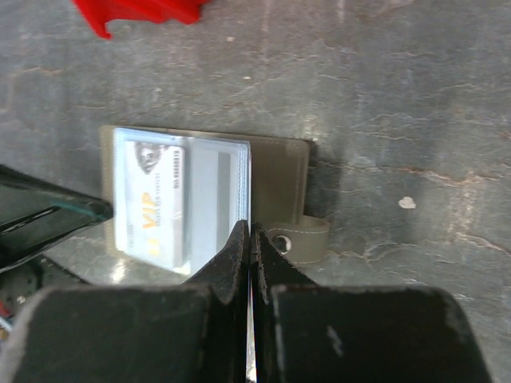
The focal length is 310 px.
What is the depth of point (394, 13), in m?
0.146
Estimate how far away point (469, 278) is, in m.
0.147
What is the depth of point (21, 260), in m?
0.210
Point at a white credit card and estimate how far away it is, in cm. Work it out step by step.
Position in the image: (153, 177)
Opposite edges: (150, 143), (150, 262)
Apparent size = 262 - 143 = 119 px
True size ≈ 8.7 cm
Depth = focal length · true size / apparent size = 310 · 8.7 / 119 = 22.7 cm
